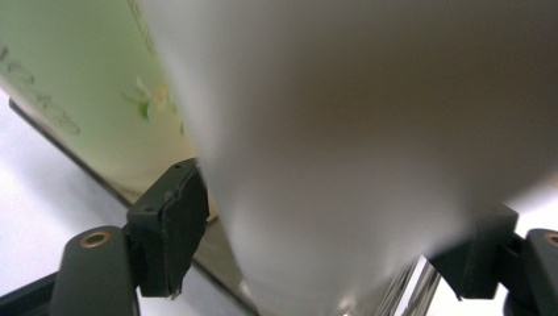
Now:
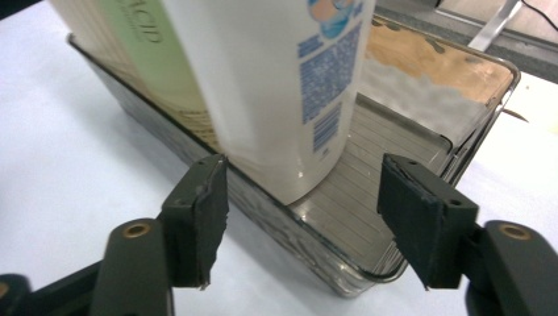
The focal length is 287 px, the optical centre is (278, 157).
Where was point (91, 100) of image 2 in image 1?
[45, 157]
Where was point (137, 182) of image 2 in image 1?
hidden
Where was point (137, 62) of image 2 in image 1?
[80, 145]
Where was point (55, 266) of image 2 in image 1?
out of view
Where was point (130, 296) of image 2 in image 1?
on the gripper
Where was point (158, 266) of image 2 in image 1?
on the gripper
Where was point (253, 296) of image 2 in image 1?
out of view
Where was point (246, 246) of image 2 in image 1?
out of view
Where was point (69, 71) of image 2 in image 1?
[20, 123]
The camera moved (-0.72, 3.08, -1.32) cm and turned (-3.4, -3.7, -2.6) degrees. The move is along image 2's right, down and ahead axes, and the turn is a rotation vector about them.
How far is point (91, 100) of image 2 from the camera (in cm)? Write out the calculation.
In image 1: (45, 157)
Lens distortion: small
Corrected for the turn = (45, 157) rotated by (3.4, 3.7, 2.6) degrees = (74, 131)
Shift in y = 131 − 100 = 31 px
Pixels from centre = 131 − 157 = -26 px
Depth = (focal length × move down − pixels from centre × move ahead) ÷ shift = (287 × 3.08 − (-26) × (-1.32)) ÷ 31 = (883.96 − 34.32) ÷ 31 = 849.64 ÷ 31 = 27.4 cm
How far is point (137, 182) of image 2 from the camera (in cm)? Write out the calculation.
In image 1: hidden, so can't triangulate
Depth by eye ≈ 22.6 cm
